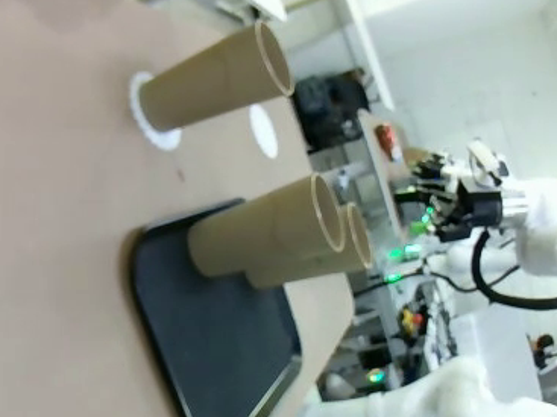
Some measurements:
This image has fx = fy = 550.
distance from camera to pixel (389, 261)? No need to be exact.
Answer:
106 inches
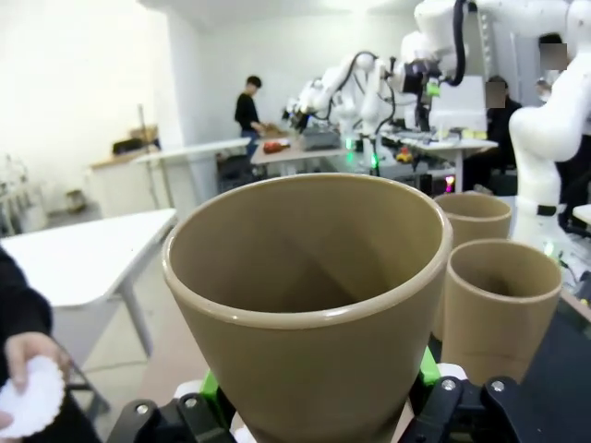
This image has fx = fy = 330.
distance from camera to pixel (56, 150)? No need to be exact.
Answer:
154 inches
